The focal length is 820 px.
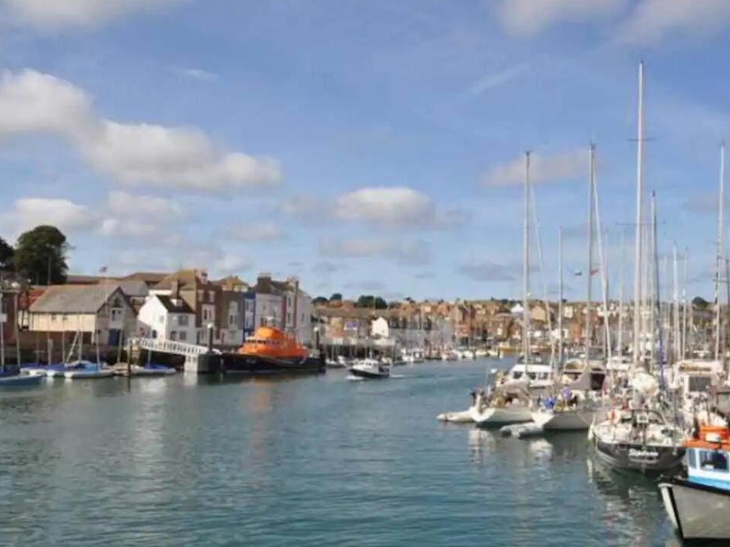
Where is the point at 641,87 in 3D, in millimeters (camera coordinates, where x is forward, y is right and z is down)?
(35872, 12254, -8232)

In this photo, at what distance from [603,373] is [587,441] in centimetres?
2559

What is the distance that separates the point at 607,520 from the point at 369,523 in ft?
22.0

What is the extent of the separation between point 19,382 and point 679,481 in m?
70.6

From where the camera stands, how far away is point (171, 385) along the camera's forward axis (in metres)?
78.0

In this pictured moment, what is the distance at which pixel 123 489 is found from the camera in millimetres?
26840

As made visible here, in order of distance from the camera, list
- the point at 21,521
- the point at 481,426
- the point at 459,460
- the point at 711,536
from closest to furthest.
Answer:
the point at 711,536 < the point at 21,521 < the point at 459,460 < the point at 481,426

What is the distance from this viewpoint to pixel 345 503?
81.1 feet

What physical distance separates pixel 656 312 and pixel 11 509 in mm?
37251

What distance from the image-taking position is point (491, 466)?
32.1 m

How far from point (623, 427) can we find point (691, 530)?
12670 millimetres

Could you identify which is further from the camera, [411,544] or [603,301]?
[603,301]

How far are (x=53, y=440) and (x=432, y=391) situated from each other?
147ft

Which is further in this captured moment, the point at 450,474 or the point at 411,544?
the point at 450,474

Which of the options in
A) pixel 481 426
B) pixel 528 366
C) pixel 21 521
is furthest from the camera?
pixel 528 366

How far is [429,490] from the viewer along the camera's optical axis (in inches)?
1056

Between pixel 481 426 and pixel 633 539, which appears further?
pixel 481 426

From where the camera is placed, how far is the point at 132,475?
29.4m

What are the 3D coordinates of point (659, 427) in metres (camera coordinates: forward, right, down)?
(30.59, 11.26, 5.89)

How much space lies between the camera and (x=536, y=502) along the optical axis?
987 inches

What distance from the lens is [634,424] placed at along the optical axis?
31.4 m

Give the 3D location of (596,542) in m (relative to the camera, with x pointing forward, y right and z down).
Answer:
(20.04, 5.80, 6.76)

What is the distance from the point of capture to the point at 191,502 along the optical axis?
81.5 ft
